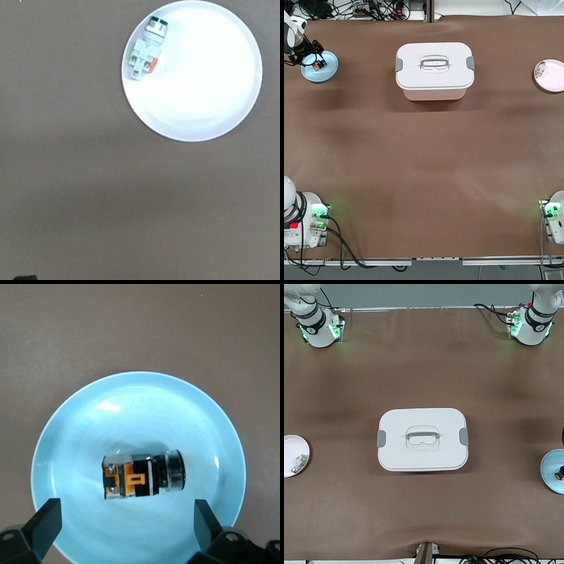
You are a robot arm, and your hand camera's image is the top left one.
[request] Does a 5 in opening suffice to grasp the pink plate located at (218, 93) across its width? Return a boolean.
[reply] false
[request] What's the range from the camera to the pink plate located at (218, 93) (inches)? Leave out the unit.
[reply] 23
